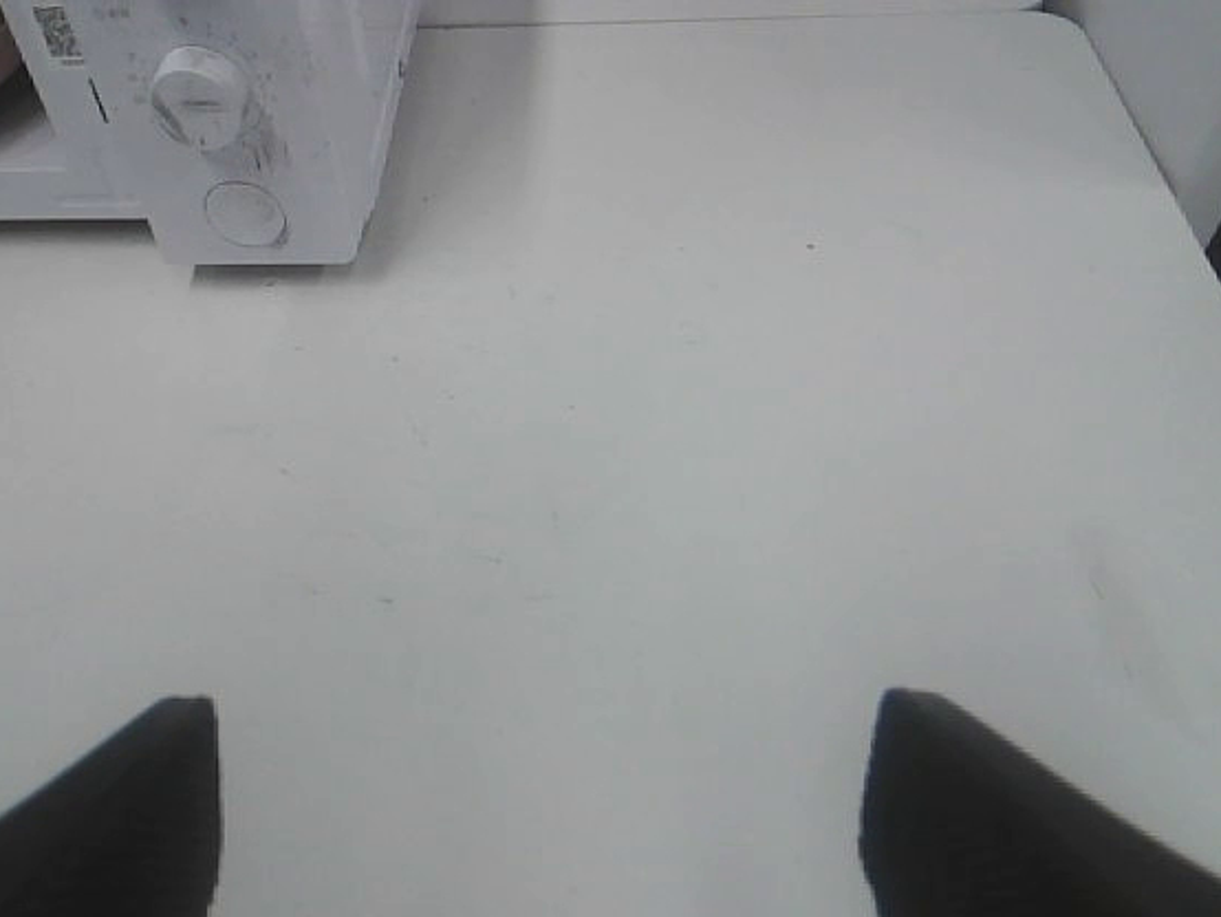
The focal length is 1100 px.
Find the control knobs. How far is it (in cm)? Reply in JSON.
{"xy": [197, 93], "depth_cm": 43.8}
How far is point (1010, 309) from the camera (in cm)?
50.8
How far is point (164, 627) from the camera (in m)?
0.417
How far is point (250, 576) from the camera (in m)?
0.430
